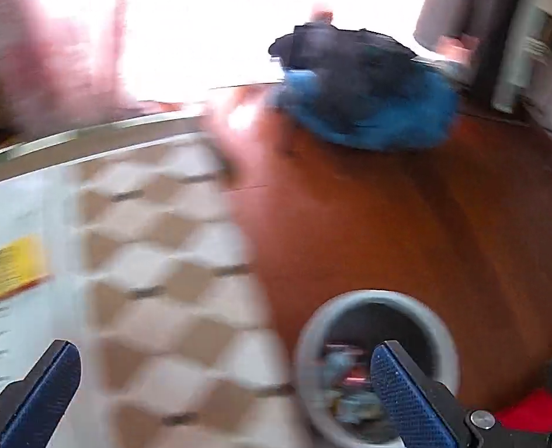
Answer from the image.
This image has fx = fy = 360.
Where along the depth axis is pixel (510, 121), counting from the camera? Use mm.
1506 millimeters.

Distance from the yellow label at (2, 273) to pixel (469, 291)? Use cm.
105.0 centimeters.

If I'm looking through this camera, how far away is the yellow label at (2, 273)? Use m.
0.285 meters.

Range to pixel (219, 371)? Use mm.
287 millimeters.

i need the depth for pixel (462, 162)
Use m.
1.232 meters.

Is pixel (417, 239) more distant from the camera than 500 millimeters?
Yes.

